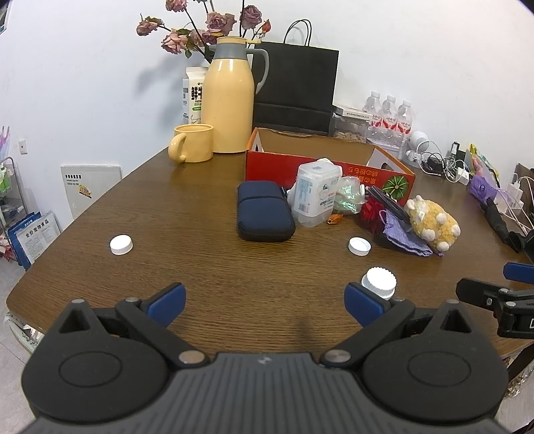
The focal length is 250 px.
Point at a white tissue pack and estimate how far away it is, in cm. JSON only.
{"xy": [315, 193], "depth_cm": 32.6}
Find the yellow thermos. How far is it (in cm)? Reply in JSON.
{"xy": [228, 97], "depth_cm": 55.0}
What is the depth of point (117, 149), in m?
0.902
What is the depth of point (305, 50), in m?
0.596
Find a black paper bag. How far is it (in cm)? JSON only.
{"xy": [293, 89], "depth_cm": 66.3}
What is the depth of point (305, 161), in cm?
41.3
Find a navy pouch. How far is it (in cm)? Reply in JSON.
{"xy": [264, 210], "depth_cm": 33.1}
